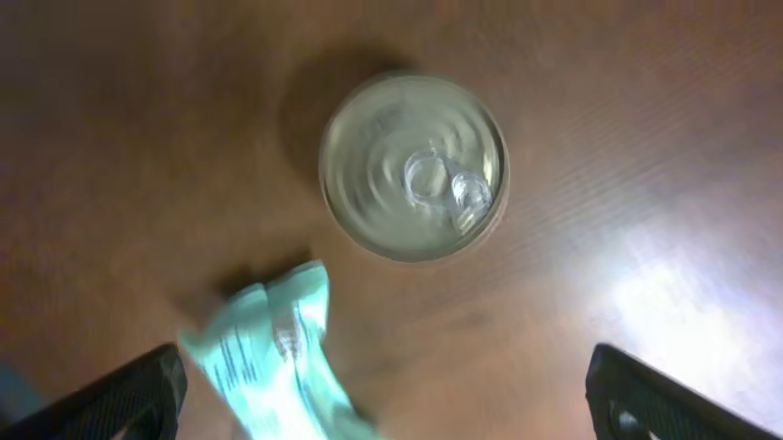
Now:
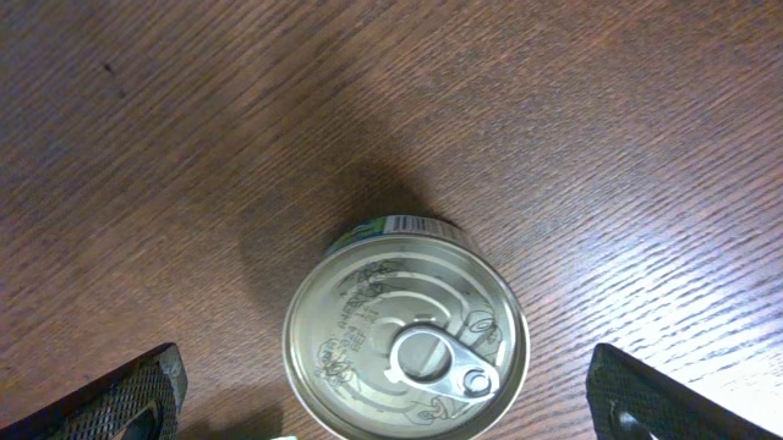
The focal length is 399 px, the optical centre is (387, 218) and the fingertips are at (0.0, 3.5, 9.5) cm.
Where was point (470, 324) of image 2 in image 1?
[463, 146]
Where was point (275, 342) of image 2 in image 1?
[309, 192]
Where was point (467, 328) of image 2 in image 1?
[461, 151]
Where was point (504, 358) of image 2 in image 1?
[489, 172]
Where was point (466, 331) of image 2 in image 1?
[460, 155]
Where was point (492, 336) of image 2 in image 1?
[478, 153]
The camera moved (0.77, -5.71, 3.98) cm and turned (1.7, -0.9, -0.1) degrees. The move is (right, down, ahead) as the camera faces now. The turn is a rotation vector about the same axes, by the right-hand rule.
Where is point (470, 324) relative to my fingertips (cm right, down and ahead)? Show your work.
In image 1: (463, 146)
Lens distortion: small
Without the rotation = (463, 146) rotated by (-1.7, 0.9, 0.1) degrees = (469, 158)
Shift in y = 158 - 324 = -166 px
Pixels from centre = 158 - 218 = -60 px
Depth = (focal length · move down - pixels from centre · move ahead) / shift = (399 · (-5.71) - (-60) · 3.98) / (-166) = (-2278.29 - (-238.8)) / (-166) = -2039.49 / (-166) = 12.3 cm
Right of the camera = (x - centre x) · depth / focal length = (470 - 387) · 12.3 / 399 = 2.6 cm
Down from the camera = (y - centre y) · depth / focal length = (324 - 218) · 12.3 / 399 = 3.3 cm
Offset = (right, down, depth) - fingertips = (2.6, 3.3, 12.3) - (0.0, 3.5, 9.5) = (2.6, -0.2, 2.8) cm
Between the fingers? no
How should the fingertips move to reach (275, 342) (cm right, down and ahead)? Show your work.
In image 1: (309, 192)
Lens distortion: small
Without the rotation = (309, 192) rotated by (-1.7, 0.9, 0.1) degrees = (316, 204)
Shift in y = 204 - 342 = -138 px
Pixels from centre = 204 - 218 = -14 px
Depth = (focal length · move down - pixels from centre · move ahead) / shift = (399 · (-5.71) - (-14) · 3.98) / (-138) = (-2278.29 - (-55.72)) / (-138) = -2222.57 / (-138) = 16.1 cm
Right of the camera = (x - centre x) · depth / focal length = (275 - 387) · 16.1 / 399 = -4.5 cm
Down from the camera = (y - centre y) · depth / focal length = (342 - 218) · 16.1 / 399 = 5.0 cm
Offset = (right, down, depth) - fingertips = (-4.5, 5.0, 16.1) - (0.0, 3.5, 9.5) = (-4.5, 1.5, 6.6) cm
Between the fingers? no
